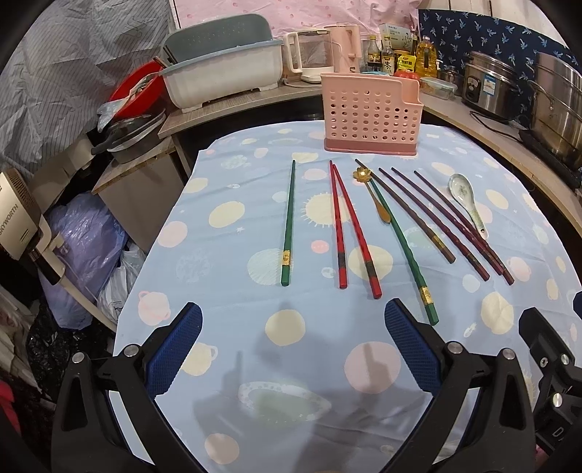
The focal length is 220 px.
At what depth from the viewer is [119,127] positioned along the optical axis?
50.8 cm

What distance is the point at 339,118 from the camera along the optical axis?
1.138ft

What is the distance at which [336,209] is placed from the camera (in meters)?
0.277

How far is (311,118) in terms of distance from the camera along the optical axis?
73.7 centimetres

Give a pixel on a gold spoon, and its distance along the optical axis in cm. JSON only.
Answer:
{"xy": [374, 196], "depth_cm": 29.1}

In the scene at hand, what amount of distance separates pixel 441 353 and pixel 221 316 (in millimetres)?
186

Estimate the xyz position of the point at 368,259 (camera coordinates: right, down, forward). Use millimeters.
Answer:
(78, 23, 218)

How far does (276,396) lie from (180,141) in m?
0.689

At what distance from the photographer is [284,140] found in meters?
0.443

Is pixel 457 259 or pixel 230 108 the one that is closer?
pixel 457 259

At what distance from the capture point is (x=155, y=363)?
0.200 feet

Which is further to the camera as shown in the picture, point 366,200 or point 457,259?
point 366,200

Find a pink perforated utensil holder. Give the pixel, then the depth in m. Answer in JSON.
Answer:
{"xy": [370, 110], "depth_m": 0.322}

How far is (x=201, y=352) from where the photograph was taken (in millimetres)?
173

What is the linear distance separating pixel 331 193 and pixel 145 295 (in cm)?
27.6

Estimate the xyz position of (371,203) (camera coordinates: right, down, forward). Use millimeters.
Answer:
(107, -44, 283)

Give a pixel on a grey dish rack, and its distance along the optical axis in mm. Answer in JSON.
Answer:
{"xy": [222, 76], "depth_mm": 534}

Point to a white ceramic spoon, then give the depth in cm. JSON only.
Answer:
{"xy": [467, 198], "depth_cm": 26.1}

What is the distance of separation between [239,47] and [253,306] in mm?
690

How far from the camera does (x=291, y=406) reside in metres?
0.137

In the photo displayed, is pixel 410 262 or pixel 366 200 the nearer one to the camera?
pixel 410 262
